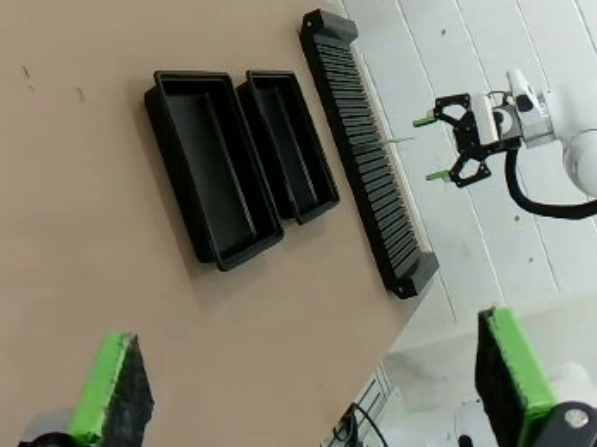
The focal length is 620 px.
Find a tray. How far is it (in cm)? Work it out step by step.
Pixel: (210, 159)
Edge pixels: (180, 72), (245, 260)
Span in pixels = sqrt((245 - 180)^2 + (260 - 72)^2) = 199 px
Physical span ≈ 19.0 cm
Depth = focal length * physical span / span in pixels = 620 * 19.0 / 199 = 59.2 cm
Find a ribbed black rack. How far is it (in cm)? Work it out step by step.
Pixel: (405, 267)
Edge pixels: (319, 11), (417, 292)
Span in pixels = sqrt((417 - 319)^2 + (292 - 11)^2) = 298 px
Physical span ≈ 47.7 cm
Depth = focal length * physical span / span in pixels = 620 * 47.7 / 298 = 99.2 cm
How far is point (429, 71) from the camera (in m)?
2.150
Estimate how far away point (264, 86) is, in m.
0.782
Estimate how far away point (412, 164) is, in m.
2.187
